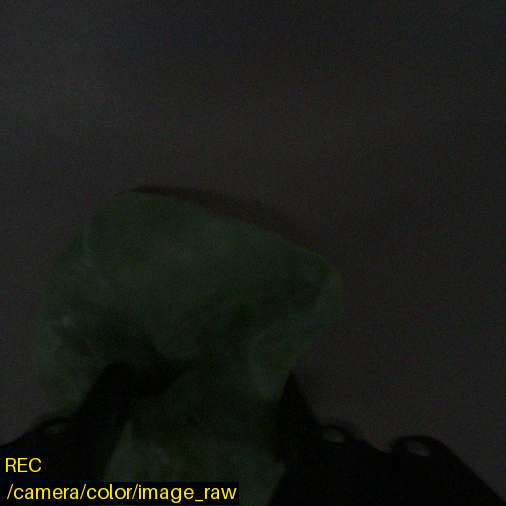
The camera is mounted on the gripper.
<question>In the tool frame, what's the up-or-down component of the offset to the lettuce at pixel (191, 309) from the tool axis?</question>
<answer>For the arm to point straight at the lettuce at pixel (191, 309), its up/down shift in the gripper's own frame is 1.7 inches up.</answer>
